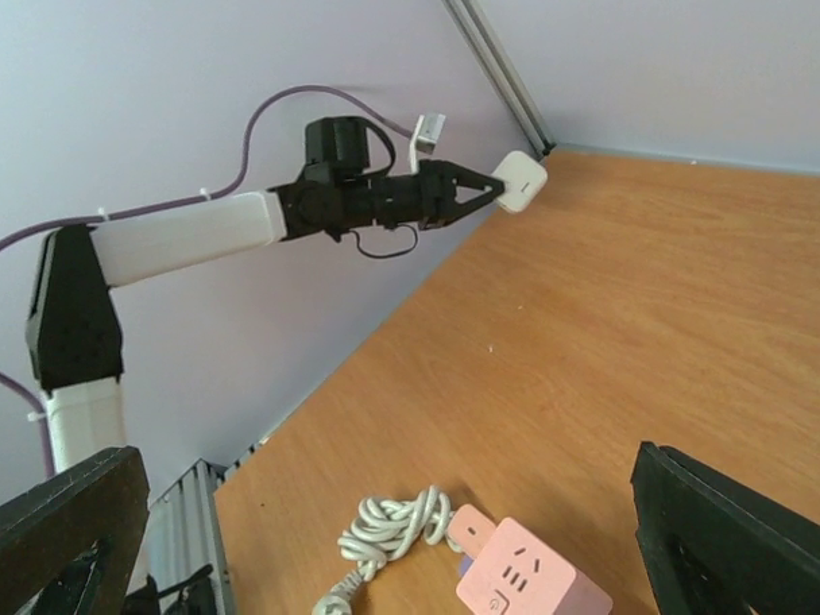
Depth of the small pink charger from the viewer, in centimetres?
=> 31.6 centimeters
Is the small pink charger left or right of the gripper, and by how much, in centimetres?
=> 7.9 centimeters to the right
